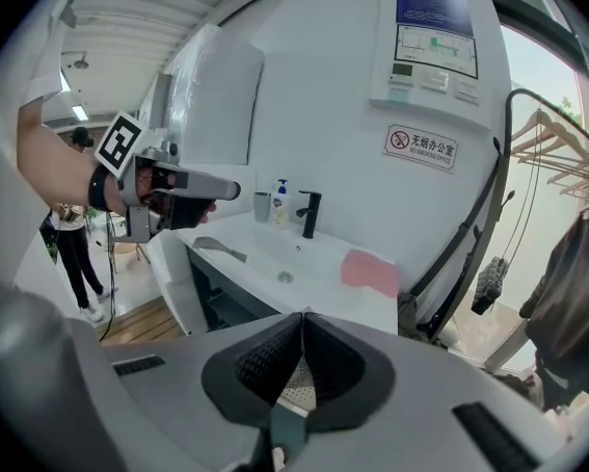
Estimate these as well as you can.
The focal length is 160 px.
[request] From the camera, how far is the spot at [346, 350], in cm? Tell me briefly.
[reply] About 6.5 cm from the camera.
[request] From the camera's viewpoint, is the spot at [438, 261] closer in than the spot at [277, 308]? Answer yes or no.
[reply] No
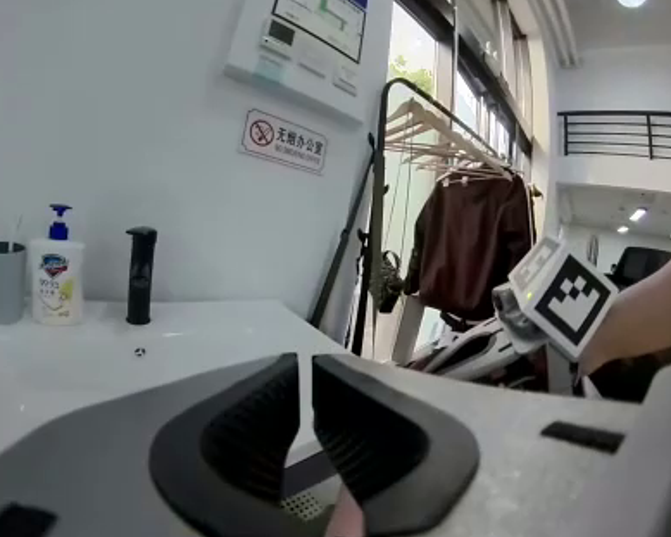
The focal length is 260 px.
[request] From the camera, how far is the spot at [542, 304], in cm? Tell me briefly.
[reply] About 17.8 cm from the camera.
[request] From the camera's viewpoint, is the spot at [418, 242] closer in than the spot at [118, 25]? Answer yes or no.
[reply] No
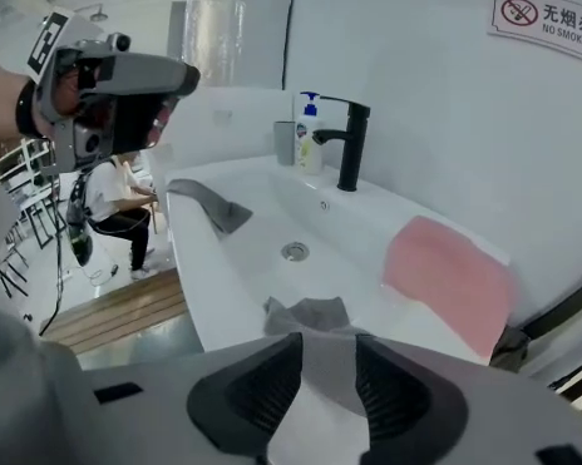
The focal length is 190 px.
[request] From the camera, how far is the spot at [292, 268], in cm? Tell me briefly.
[reply] About 38.4 cm from the camera.
[request] From the camera's viewpoint, is the spot at [253, 240] closer in than the spot at [251, 330]? Answer yes or no.
[reply] No
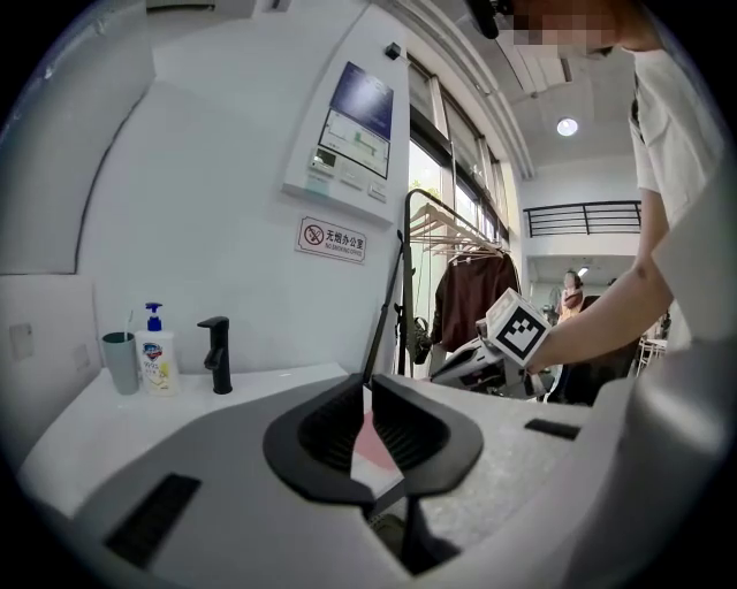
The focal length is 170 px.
[request] From the camera, how far is the spot at [422, 266], in cm? Tell me briefly.
[reply] About 122.7 cm from the camera.
[request] From the camera's viewpoint, is the spot at [371, 326] closer in than the spot at [517, 191]? Answer yes or no.
[reply] Yes
